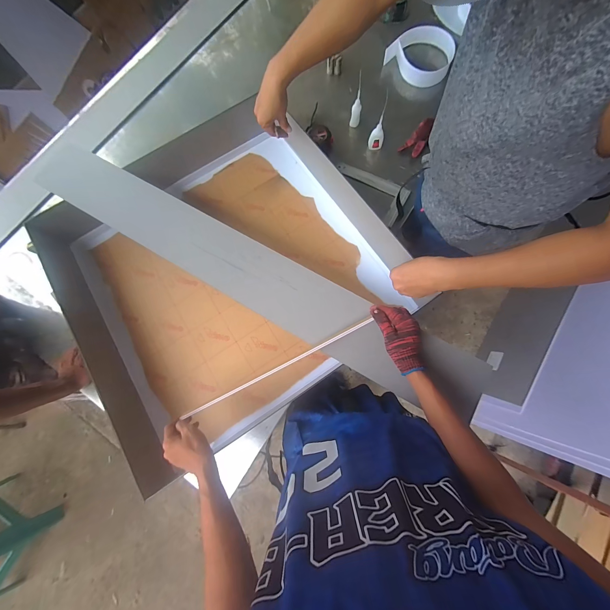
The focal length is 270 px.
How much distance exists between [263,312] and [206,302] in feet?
0.858

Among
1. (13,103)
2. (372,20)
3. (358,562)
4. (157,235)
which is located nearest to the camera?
(358,562)

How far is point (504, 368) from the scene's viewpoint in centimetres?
125.4

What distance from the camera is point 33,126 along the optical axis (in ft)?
4.135

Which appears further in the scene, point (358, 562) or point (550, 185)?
point (550, 185)

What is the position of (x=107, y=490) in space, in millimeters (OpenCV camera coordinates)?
(-948, 888, 1291)

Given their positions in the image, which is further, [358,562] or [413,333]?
[413,333]

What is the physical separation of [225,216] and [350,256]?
1.333 ft

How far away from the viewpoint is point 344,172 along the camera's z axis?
2.826ft

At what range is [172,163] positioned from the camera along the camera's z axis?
84.4 centimetres

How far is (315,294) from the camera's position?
62.2cm

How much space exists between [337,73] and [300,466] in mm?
1180

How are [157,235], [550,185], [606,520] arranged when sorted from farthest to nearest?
[606,520] > [157,235] > [550,185]

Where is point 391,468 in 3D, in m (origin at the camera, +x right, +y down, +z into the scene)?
(0.106, 0.201, 0.331)

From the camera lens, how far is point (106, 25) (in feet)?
4.245

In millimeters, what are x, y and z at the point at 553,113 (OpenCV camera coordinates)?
(315, -242, 340)

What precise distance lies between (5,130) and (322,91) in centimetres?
141.5

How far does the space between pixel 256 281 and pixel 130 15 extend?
1720 millimetres

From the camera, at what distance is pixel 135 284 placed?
783 millimetres

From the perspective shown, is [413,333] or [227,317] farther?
[227,317]

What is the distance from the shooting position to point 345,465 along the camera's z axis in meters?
0.363

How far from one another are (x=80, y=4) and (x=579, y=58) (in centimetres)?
191.8

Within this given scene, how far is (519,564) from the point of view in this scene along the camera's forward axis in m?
0.214
